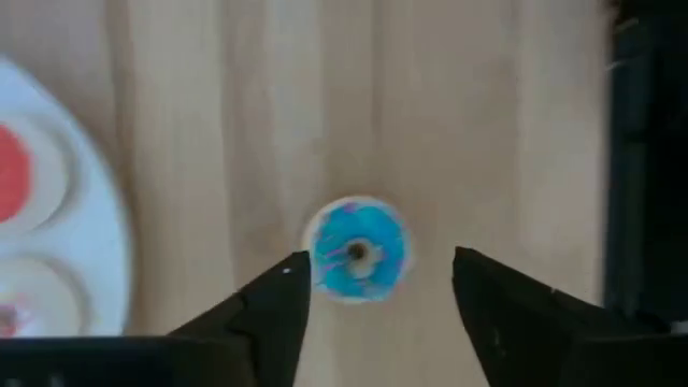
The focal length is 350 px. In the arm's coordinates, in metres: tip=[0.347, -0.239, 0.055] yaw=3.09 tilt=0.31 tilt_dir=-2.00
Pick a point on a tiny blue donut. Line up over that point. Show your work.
Tiny blue donut: at (357, 243)
Spot straight below the gripper: (357, 233)
Offset right in the picture ≈ 0.000 m
Offset up in the picture ≈ -0.005 m
Picture right, in the arm's axes = (cos(yaw), sin(yaw)) = (cos(3.09), sin(3.09)) = (-0.999, 0.052)
Picture up, in the arm's axes = (-sin(yaw), cos(yaw)) = (-0.052, -0.999)
Move = offset right × picture right + offset up × picture up = 0.000 × (-0.999, 0.052) + (-0.005) × (-0.052, -0.999) = (0.000, 0.005) m
New position = tip + move = (0.347, -0.239) + (0.000, 0.005) = (0.347, -0.234) m
Distance to move = √(0.000² + 0.005²) = 0.005 m
Lined up before moving (within 0.02 m)? 0.005 < 0.02, so yes
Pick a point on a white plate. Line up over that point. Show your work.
White plate: at (82, 238)
Spot straight below the gripper: (357, 233)
Offset right in the picture ≈ -0.120 m
Offset up in the picture ≈ 0.000 m
Picture right, in the arm's axes = (cos(yaw), sin(yaw)) = (cos(3.09), sin(3.09)) = (-0.999, 0.052)
Picture up, in the arm's axes = (-sin(yaw), cos(yaw)) = (-0.052, -0.999)
Move = offset right × picture right + offset up × picture up = -0.120 × (-0.999, 0.052) + 0.000 × (-0.052, -0.999) = (0.120, -0.006) m
New position = tip + move = (0.347, -0.239) + (0.120, -0.006) = (0.467, -0.245) m
Distance to move = √(0.120² + (-0.006)²) = 0.120 m
Lined up before moving (within 0.02 m)? 0.120 ≥ 0.02, so no
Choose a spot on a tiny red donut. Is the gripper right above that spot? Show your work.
Tiny red donut: at (15, 159)
Spot straight below the gripper: (357, 233)
Offset right in the picture ≈ -0.142 m
Offset up in the picture ≈ 0.034 m
Picture right, in the arm's axes = (cos(yaw), sin(yaw)) = (cos(3.09), sin(3.09)) = (-0.999, 0.052)
Picture up, in the arm's axes = (-sin(yaw), cos(yaw)) = (-0.052, -0.999)
Move = offset right × picture right + offset up × picture up = -0.142 × (-0.999, 0.052) + 0.034 × (-0.052, -0.999) = (0.140, -0.041) m
New position = tip + move = (0.347, -0.239) + (0.140, -0.041) = (0.487, -0.280) m
Distance to move = √(0.140² + (-0.041)²) = 0.146 m
Lined up (within 0.02 m)? 0.146 ≥ 0.02, so no
